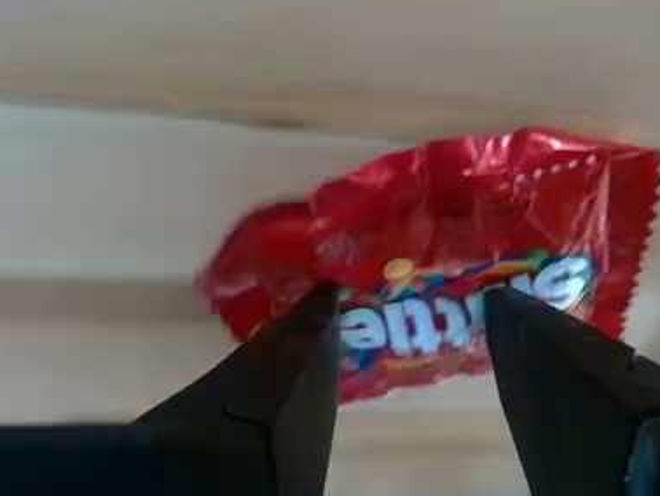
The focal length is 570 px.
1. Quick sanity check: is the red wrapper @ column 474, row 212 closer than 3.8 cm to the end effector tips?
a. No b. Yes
b
